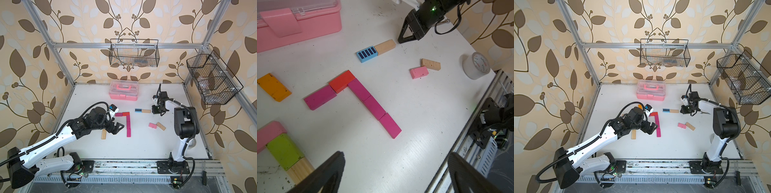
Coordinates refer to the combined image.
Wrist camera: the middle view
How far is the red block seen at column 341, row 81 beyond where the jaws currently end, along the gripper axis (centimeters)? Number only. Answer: 19.7
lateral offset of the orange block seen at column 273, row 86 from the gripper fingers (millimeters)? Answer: 263 to the left
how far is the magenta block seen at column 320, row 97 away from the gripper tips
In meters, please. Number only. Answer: 0.241
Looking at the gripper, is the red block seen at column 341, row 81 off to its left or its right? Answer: left
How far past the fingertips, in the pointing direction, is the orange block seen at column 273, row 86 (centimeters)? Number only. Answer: 14.9
